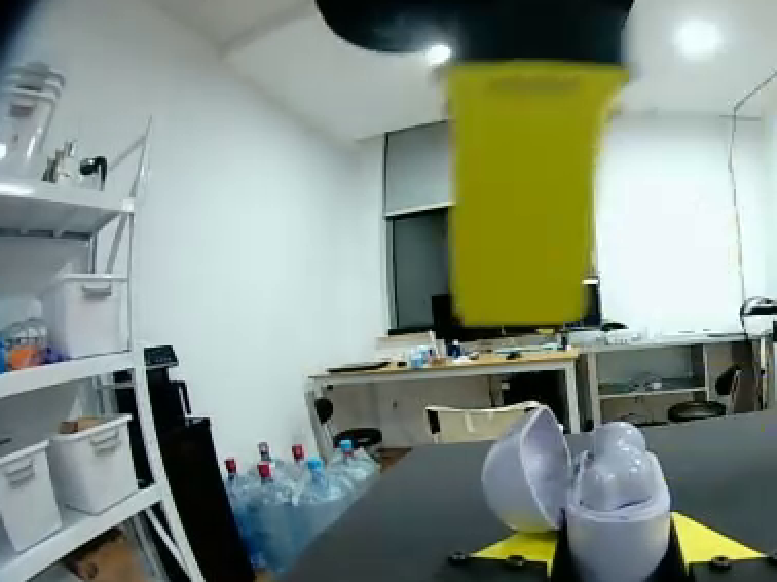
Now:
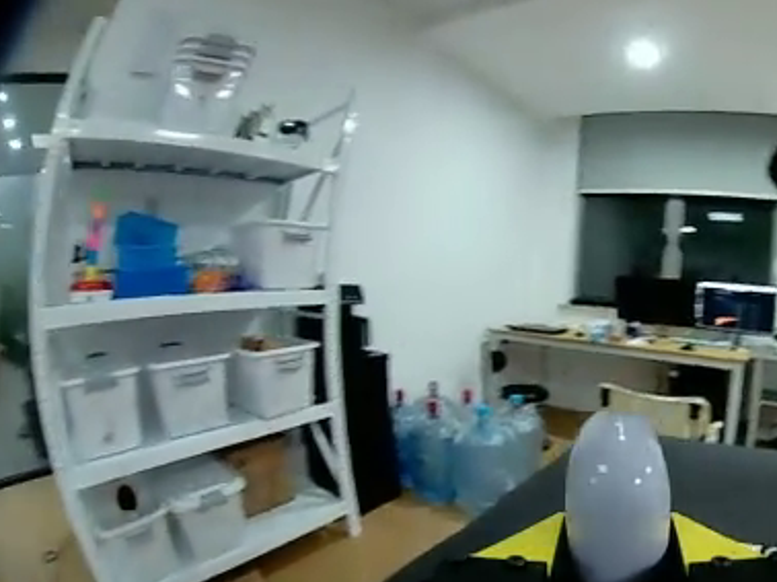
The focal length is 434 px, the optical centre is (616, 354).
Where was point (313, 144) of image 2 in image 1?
[113, 185]
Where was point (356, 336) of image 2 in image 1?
[175, 403]
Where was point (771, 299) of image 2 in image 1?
[593, 290]
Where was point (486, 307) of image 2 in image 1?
[303, 353]
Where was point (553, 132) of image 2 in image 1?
[356, 155]
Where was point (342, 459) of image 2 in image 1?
[183, 548]
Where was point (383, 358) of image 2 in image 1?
[205, 425]
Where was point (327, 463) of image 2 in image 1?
[174, 555]
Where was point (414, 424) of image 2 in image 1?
[250, 494]
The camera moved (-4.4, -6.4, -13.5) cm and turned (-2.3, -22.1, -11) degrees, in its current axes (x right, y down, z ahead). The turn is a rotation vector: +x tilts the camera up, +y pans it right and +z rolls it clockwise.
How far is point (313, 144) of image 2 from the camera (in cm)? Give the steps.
In image 1: (113, 185)
Lens distortion: too large to triangulate
Depth ≈ 137.5 cm
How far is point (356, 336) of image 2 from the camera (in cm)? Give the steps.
In image 1: (175, 403)
Lens distortion: too large to triangulate
Depth ≈ 158.3 cm
